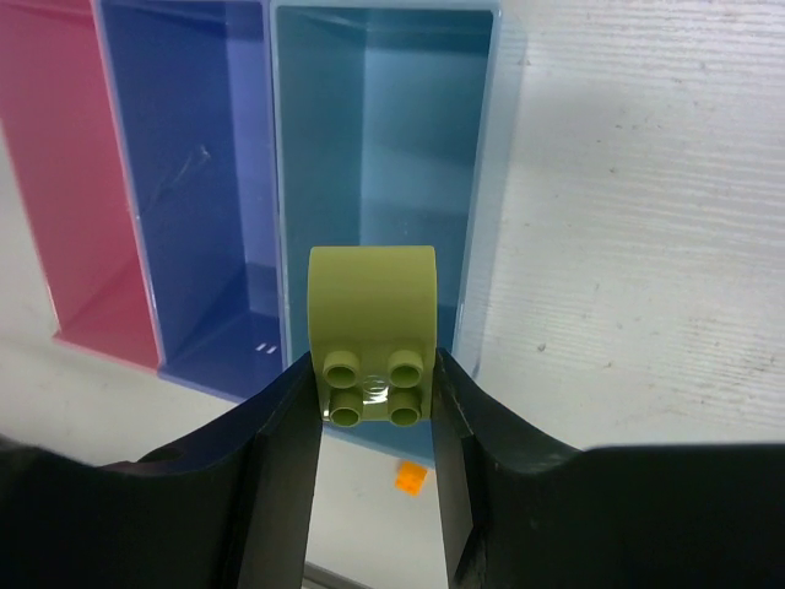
Input: Should the jaws be shifted right to match up with the pink bin at (55, 115)?
Output: no
Input: How far must you still advance to be level with the pink bin at (55, 115)? I need it in meters.
Output: 0.142 m
Input: How much reach is still needed along the approach axis to get level with the light blue bin at (396, 92)? I need it in meters.
Output: 0.127 m
Input: Please find the distance between the yellow-green lego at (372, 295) and the gripper's fingertips. I need it in meters.
Output: 0.036 m
Input: How far must I translate sideways so my jaws align with the light blue bin at (396, 92)? I need it in meters.
Output: right: 0.007 m
